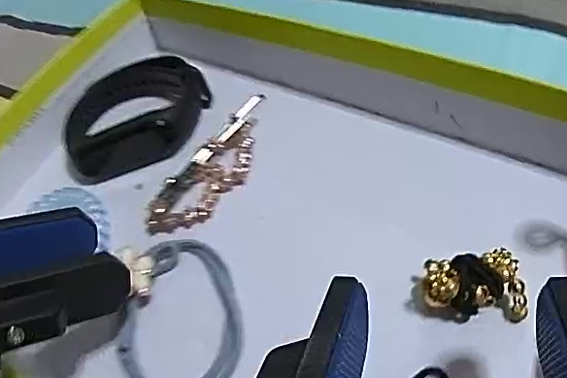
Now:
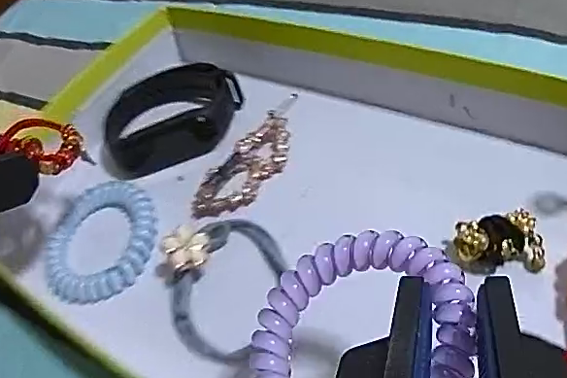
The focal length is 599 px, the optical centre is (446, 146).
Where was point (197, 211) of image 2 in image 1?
[150, 227]
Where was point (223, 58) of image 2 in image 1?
[197, 49]
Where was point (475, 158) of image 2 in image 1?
[459, 177]
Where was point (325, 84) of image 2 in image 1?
[300, 82]
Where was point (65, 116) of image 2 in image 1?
[32, 109]
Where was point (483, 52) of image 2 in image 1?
[481, 47]
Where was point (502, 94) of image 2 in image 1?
[492, 104]
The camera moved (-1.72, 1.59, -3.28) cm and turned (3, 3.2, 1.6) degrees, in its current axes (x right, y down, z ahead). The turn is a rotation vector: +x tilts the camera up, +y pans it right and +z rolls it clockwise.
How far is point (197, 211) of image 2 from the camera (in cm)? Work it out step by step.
In image 1: (150, 227)
Lens distortion: too large to triangulate
Depth ≈ 21.6 cm
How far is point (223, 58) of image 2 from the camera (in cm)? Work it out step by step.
In image 1: (197, 49)
Lens distortion: too large to triangulate
Depth ≈ 27.6 cm
